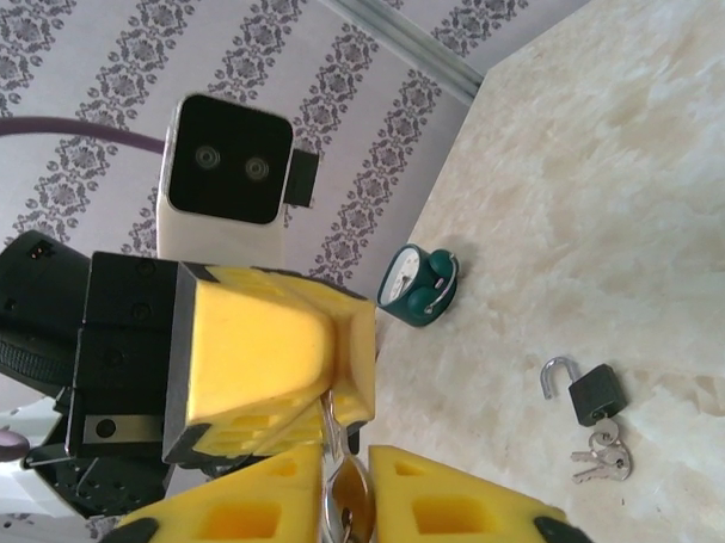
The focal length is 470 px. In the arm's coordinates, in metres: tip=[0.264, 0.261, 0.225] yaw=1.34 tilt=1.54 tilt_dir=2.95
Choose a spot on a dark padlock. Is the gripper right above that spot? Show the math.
Dark padlock: at (594, 390)
Where the gripper would land: right of the image
Gap right in the image ~ -0.020 m
Gap up in the image ~ 0.162 m
Image right, in the arm's axes = (cos(yaw), sin(yaw)) = (cos(1.34), sin(1.34)) = (0.229, 0.973)
Image up, in the arm's axes = (-sin(yaw), cos(yaw)) = (-0.973, 0.229)
Move = gap right * image right + gap up * image up = -0.020 * (0.229, 0.973) + 0.162 * (-0.973, 0.229) = (-0.162, 0.018) m
Target = tip + move = (0.264, 0.261) + (-0.162, 0.018) = (0.102, 0.279) m
Distance to move = sqrt((-0.162)**2 + 0.018**2) = 0.163 m
Lined up (within 0.02 m)? 0.163 >= 0.02, so no
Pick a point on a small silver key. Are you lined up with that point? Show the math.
Small silver key: at (607, 455)
Where the gripper would land: right of the image
Gap right in the image ~ -0.038 m
Gap up in the image ~ 0.129 m
Image right, in the arm's axes = (cos(yaw), sin(yaw)) = (cos(1.34), sin(1.34)) = (0.229, 0.973)
Image up, in the arm's axes = (-sin(yaw), cos(yaw)) = (-0.973, 0.229)
Move = gap right * image right + gap up * image up = -0.038 * (0.229, 0.973) + 0.129 * (-0.973, 0.229) = (-0.134, -0.007) m
Target = tip + move = (0.264, 0.261) + (-0.134, -0.007) = (0.130, 0.254) m
Distance to move = sqrt((-0.134)**2 + (-0.007)**2) = 0.134 m
Lined up (within 0.02 m)? 0.134 >= 0.02, so no
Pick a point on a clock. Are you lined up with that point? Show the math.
Clock: at (417, 284)
Where the gripper would land: right of the image
Gap right in the image ~ -0.097 m
Gap up in the image ~ 0.385 m
Image right, in the arm's axes = (cos(yaw), sin(yaw)) = (cos(1.34), sin(1.34)) = (0.229, 0.973)
Image up, in the arm's axes = (-sin(yaw), cos(yaw)) = (-0.973, 0.229)
Move = gap right * image right + gap up * image up = -0.097 * (0.229, 0.973) + 0.385 * (-0.973, 0.229) = (-0.397, -0.006) m
Target = tip + move = (0.264, 0.261) + (-0.397, -0.006) = (-0.133, 0.255) m
Distance to move = sqrt((-0.397)**2 + (-0.006)**2) = 0.397 m
Lined up (within 0.02 m)? 0.397 >= 0.02, so no
